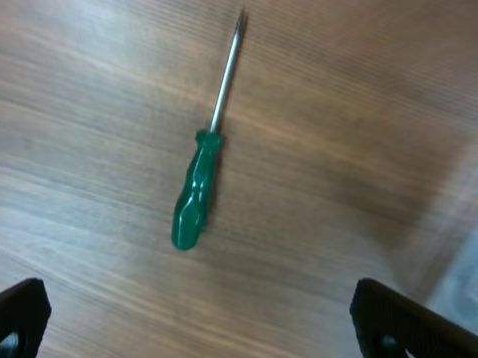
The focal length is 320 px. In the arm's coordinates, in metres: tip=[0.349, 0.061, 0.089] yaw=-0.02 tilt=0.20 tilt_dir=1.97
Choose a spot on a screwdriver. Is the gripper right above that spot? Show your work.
Screwdriver: pixel (192, 204)
Going straight down, the gripper lands at: (216, 188)
Offset right in the image: about -0.013 m
Offset up in the image: about -0.004 m
Image right, in the arm's axes = (cos(yaw), sin(yaw)) = (cos(-0.02), sin(-0.02)) = (1.000, -0.020)
Image up, in the arm's axes = (-sin(yaw), cos(yaw)) = (0.020, 1.000)
Move = offset right * image right + offset up * image up = -0.013 * (1.000, -0.020) + (-0.004) * (0.020, 1.000) = (-0.013, -0.004) m
Target = tip + move = (0.349, 0.061) + (-0.013, -0.004) = (0.336, 0.057) m
Length of the move = sqrt((-0.013)^2 + (-0.004)^2) = 0.014 m
Lined up (within 0.02 m)? 0.014 < 0.02, so yes
